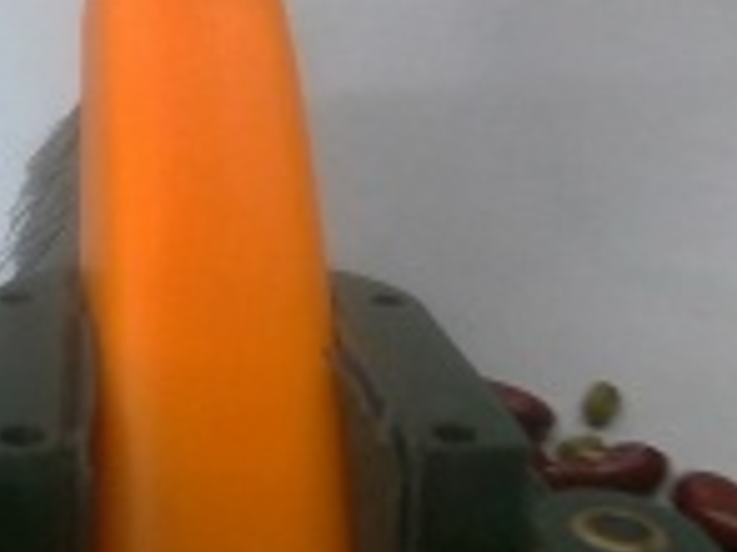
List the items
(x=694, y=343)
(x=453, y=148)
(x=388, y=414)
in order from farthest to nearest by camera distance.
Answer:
(x=453, y=148) → (x=694, y=343) → (x=388, y=414)

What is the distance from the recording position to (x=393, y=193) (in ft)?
0.539

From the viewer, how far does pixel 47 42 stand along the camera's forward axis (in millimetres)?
199

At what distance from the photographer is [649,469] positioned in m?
0.135

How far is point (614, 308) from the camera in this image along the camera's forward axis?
0.485 feet

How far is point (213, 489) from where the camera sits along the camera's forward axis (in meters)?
0.081

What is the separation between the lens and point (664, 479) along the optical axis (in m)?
0.136

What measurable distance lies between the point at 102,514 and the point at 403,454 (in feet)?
0.074

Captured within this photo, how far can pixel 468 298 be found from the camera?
153 mm

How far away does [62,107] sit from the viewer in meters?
0.189

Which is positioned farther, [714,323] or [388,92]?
[388,92]

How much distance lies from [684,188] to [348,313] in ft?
0.237

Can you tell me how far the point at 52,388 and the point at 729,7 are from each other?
0.123 meters

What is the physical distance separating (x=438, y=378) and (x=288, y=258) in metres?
0.015

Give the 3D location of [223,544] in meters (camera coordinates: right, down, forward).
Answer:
(-0.011, 0.020, 0.080)

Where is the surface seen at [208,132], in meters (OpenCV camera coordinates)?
(-0.013, -0.012, 0.090)

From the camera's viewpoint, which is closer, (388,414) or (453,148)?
(388,414)

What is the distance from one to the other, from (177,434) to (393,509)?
0.056ft

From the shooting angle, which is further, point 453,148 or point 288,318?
point 453,148

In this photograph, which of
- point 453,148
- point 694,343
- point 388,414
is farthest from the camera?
point 453,148

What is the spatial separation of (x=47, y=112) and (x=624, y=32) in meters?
0.095

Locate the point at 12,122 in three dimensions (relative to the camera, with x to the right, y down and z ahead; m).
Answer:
(-0.064, -0.028, 0.190)

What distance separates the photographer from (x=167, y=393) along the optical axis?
0.083 m
